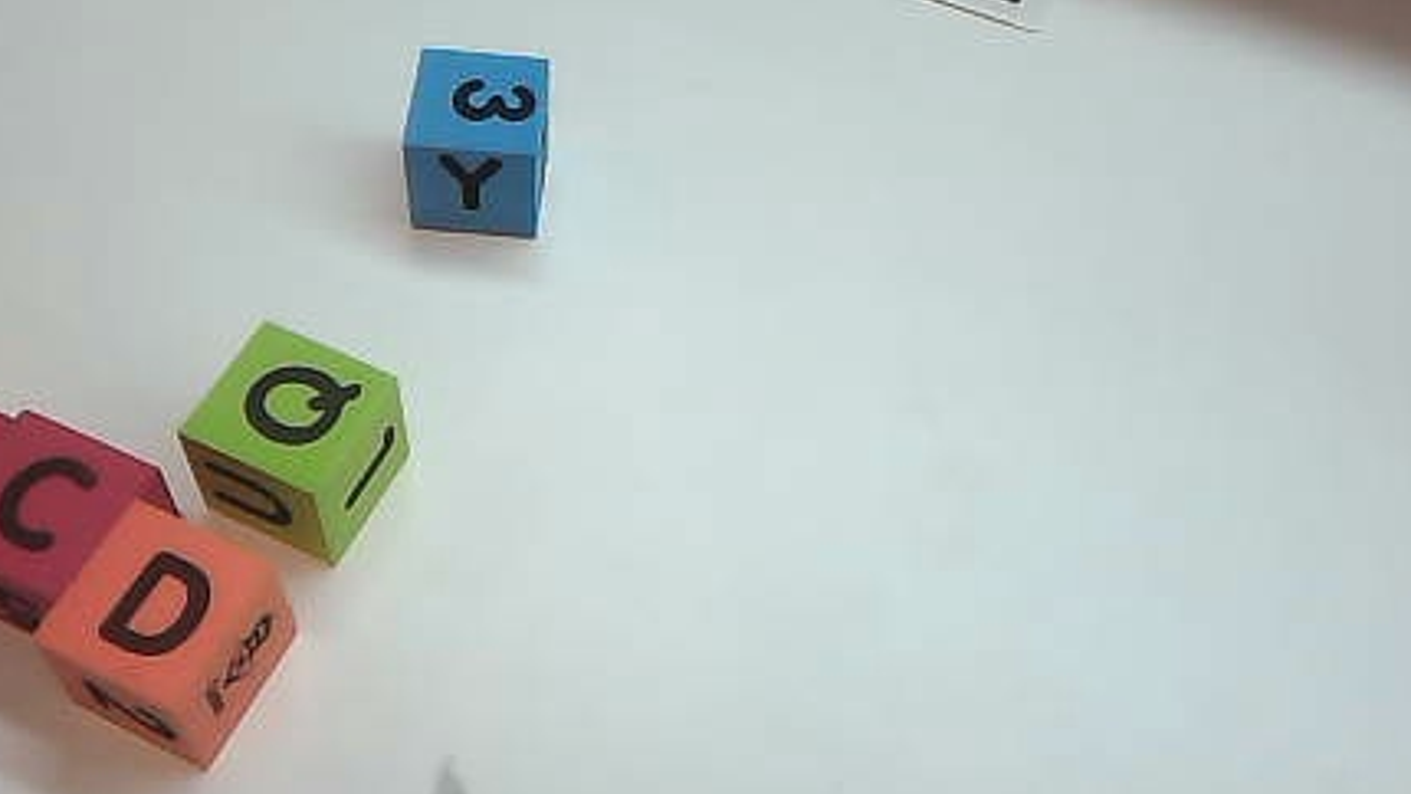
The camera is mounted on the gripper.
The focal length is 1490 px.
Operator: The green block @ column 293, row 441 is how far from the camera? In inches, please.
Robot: 18.6 inches.
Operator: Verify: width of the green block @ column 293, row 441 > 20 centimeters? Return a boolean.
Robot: False
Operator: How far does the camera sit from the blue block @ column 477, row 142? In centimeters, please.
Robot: 55.1 centimeters.
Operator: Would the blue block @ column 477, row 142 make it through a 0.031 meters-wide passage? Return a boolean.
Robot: False
